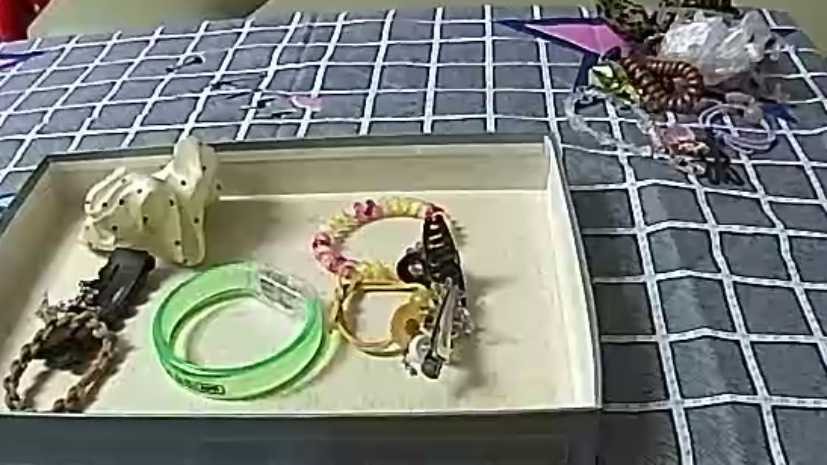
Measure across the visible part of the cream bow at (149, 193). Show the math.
Physical span: about 5.9 cm
Edges: (96, 182), (211, 207)
Apparent span = sqrt((211 - 96)^2 + (207 - 182)^2) = 118 px
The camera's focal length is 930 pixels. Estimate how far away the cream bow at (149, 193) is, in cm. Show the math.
Distance = focal length * physical span / apparent span = 930 * 5.9 / 118 = 46.5 cm
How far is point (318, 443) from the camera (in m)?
0.344
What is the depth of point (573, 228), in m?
0.421
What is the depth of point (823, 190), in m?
0.505
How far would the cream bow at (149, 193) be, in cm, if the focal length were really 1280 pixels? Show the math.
Distance = focal length * physical span / apparent span = 1280 * 5.9 / 118 = 64.0 cm
